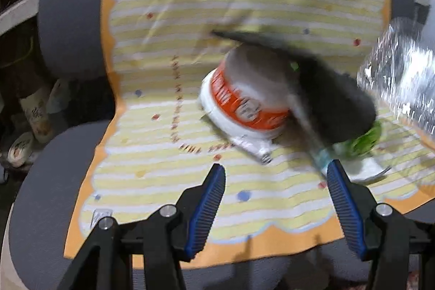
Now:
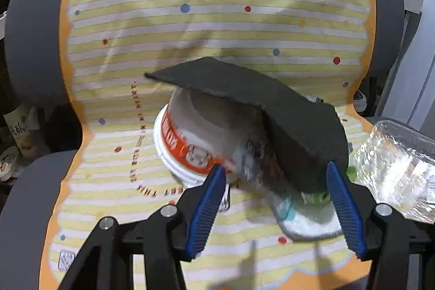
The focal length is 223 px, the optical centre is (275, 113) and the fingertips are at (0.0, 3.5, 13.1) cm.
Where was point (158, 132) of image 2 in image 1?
[206, 92]
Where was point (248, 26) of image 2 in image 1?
[284, 8]
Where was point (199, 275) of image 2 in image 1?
[248, 216]
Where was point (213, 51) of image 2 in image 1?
[254, 27]
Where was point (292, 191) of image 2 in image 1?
[328, 144]
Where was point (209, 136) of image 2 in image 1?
[262, 90]
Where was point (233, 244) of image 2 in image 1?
[278, 190]
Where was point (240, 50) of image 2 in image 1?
[277, 27]
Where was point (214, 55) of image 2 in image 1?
[255, 30]
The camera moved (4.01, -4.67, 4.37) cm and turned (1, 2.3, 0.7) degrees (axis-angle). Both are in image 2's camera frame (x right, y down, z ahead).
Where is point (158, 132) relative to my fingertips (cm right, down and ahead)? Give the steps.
In image 1: (206, 92)
Lens distortion: too large to triangulate
Depth by eye ≈ 25.3 cm
Right of the camera ≈ -14.8 cm
Down from the camera ≈ 2.4 cm
From the fingertips = (right, down, depth) - fingertips = (-14.8, 2.4, 25.3) - (0.0, 3.5, 13.1) = (-14.8, -1.1, 12.2) cm
If I closed now, would that point be between the fingertips? no
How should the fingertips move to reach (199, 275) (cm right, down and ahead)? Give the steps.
In image 1: (248, 216)
Lens distortion: too large to triangulate
Depth by eye ≈ 16.8 cm
Right of the camera ≈ -7.5 cm
Down from the camera ≈ 16.0 cm
From the fingertips = (right, down, depth) - fingertips = (-7.5, 16.0, 16.8) - (0.0, 3.5, 13.1) = (-7.5, 12.5, 3.7) cm
If I closed now, would that point be between the fingertips? no
